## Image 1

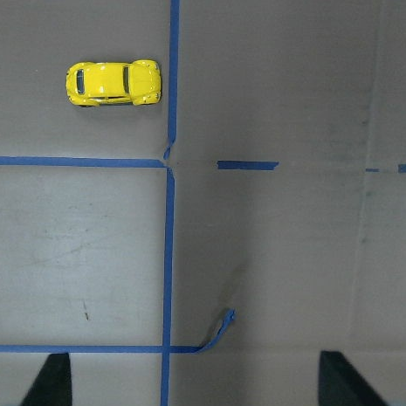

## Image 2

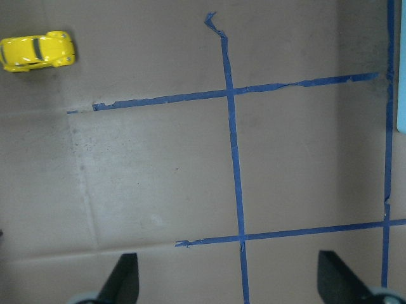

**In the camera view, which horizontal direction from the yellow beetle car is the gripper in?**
right

